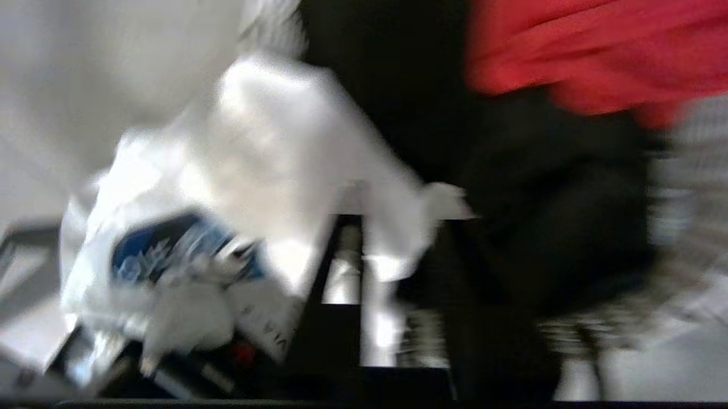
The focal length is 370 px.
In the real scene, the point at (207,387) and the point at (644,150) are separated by 18 inches, point to point.
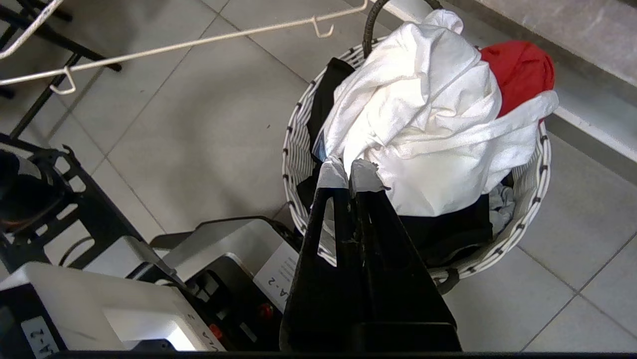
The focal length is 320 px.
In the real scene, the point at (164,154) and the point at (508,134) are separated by 38 inches, point to point.
